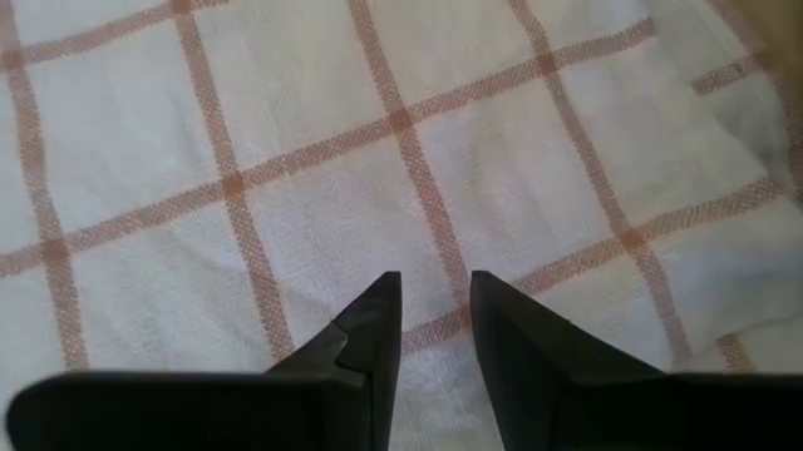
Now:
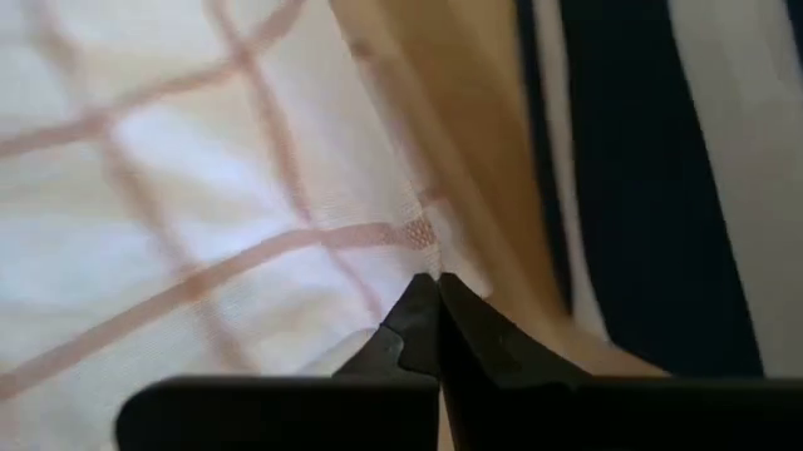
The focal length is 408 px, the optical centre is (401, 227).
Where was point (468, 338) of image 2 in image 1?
on the gripper
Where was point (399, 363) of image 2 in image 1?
on the gripper
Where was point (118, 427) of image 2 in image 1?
on the gripper
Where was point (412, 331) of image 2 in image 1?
on the gripper
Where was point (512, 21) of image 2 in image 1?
out of view
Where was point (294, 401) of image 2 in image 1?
on the gripper
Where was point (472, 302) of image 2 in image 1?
on the gripper
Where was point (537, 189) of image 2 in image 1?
out of view
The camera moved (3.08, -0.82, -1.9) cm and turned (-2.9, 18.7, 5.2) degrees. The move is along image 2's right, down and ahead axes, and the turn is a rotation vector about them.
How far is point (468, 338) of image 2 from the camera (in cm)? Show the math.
Same point in image 1: it moves with the camera, so can't triangulate
Estimated depth ≈ 7.2 cm
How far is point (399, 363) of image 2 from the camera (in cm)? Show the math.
Same point in image 1: it moves with the camera, so can't triangulate
Estimated depth ≈ 6.0 cm
